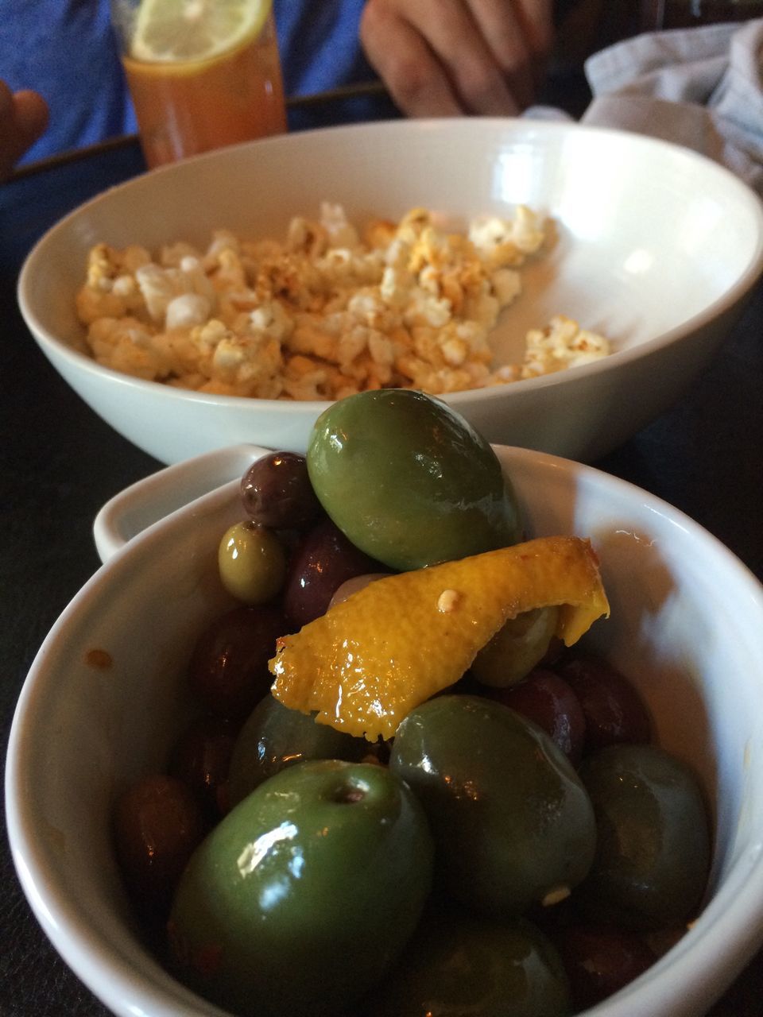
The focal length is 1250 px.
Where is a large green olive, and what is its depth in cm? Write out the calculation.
Pixel: (496, 803)
Endpoints: (428, 701), (556, 899)
Size in the image = sqrt((556 - 428)^2 + (899 - 701)^2) = 236 px
Real size ≈ 3.0 cm
Distance = focal length * real size / size in the image = 1250 * 3.0 / 236 = 15.9 cm
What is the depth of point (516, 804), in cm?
15.9
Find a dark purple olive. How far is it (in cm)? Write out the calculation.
Pixel: (156, 838)
Endpoints: (148, 914), (163, 775)
Size in the image = sqrt((163 - 148)^2 + (914 - 775)^2) = 140 px
Real size ≈ 1.9 cm
Distance = focal length * real size / size in the image = 1250 * 1.9 / 140 = 17.0 cm
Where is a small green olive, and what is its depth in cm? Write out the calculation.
Pixel: (251, 562)
Endpoints: (242, 523), (261, 603)
Size in the image = sqrt((261 - 242)^2 + (603 - 523)^2) = 82 px
Real size ≈ 1.3 cm
Distance = focal length * real size / size in the image = 1250 * 1.3 / 82 = 19.8 cm
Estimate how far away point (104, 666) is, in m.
0.184
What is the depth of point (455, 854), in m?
0.160
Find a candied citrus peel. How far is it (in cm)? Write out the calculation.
Pixel: (428, 632)
Endpoints: (276, 696), (596, 558)
Size in the image = sqrt((596 - 276)^2 + (696 - 558)^2) = 348 px
Real size ≈ 5.0 cm
Distance = focal length * real size / size in the image = 1250 * 5.0 / 348 = 18.0 cm
